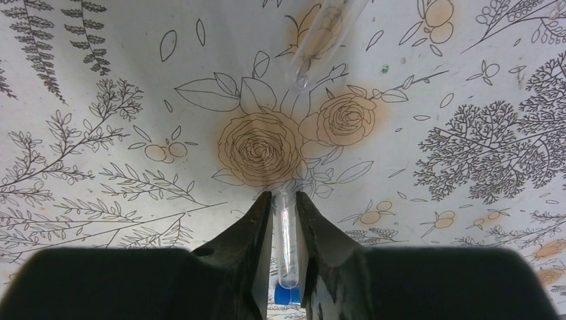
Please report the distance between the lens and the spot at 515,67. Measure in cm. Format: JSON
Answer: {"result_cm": 11.8}
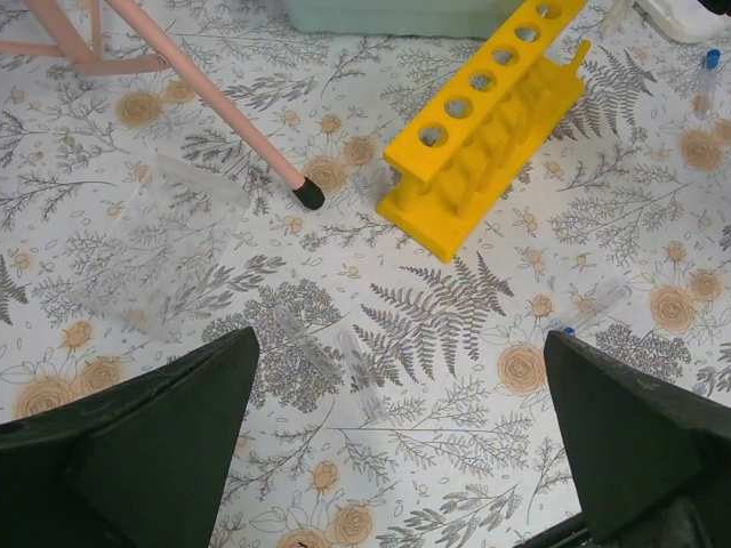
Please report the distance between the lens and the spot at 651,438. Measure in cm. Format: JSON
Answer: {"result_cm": 8.1}
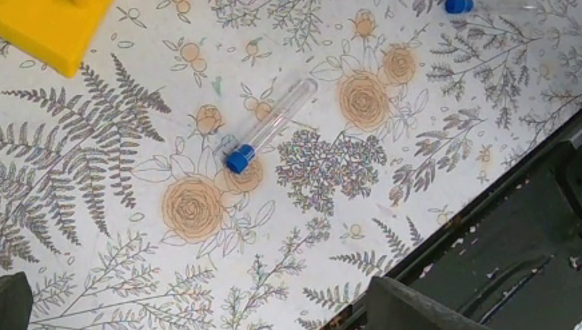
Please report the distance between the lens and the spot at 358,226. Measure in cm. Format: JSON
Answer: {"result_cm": 40.1}
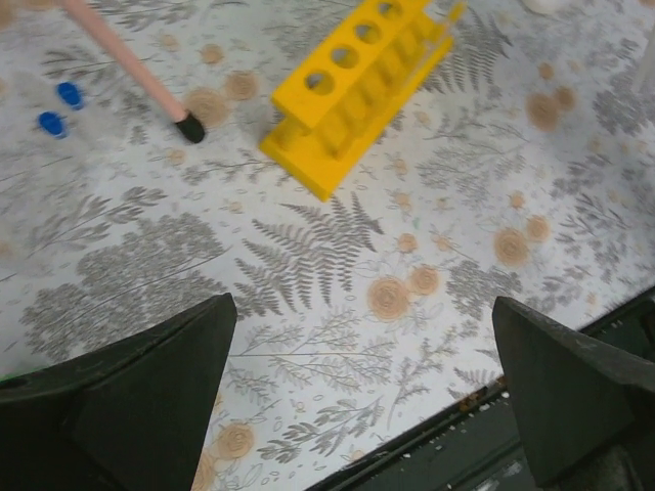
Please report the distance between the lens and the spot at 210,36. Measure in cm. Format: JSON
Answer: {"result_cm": 41.7}
